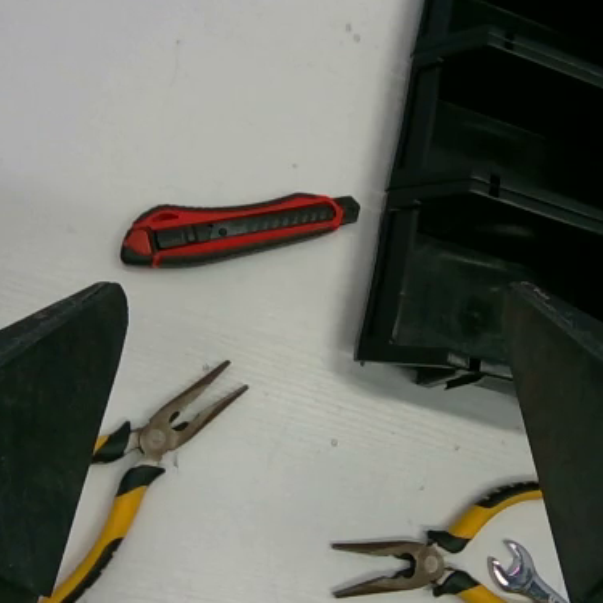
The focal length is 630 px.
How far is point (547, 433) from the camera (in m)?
0.12
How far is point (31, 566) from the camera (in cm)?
10.5
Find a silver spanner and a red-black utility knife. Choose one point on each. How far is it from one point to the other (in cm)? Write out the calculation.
Silver spanner: at (523, 574), depth ~ 39.5 cm
Red-black utility knife: at (169, 237), depth ~ 38.1 cm
Difference across the image ~ 30.7 cm
Depth difference = 39.5 - 38.1 = 1.4 cm
Distance = sqrt(difference across the image**2 + depth difference**2) = sqrt(30.7**2 + 1.4**2) = 30.7 cm
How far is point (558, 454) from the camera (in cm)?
11.5
